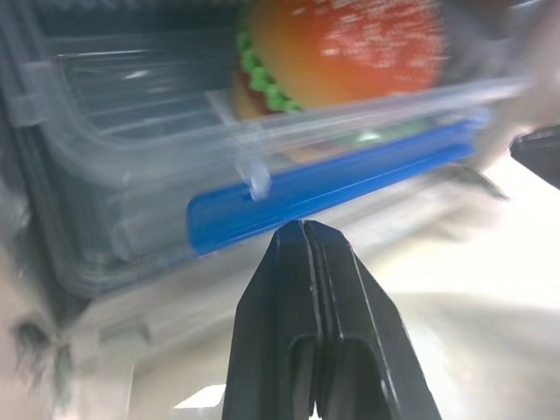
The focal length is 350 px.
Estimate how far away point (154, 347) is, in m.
0.138
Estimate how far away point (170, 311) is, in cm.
14.5
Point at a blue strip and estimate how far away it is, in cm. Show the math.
Position in the image: (325, 188)
Edge pixels: (327, 159), (343, 202)
Apparent size = sqrt((343 - 327)^2 + (202 - 159)^2) = 46 px
Actual size ≈ 1.8 cm
Depth = focal length * actual size / apparent size = 350 * 1.8 / 46 = 13.7 cm
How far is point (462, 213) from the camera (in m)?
0.246
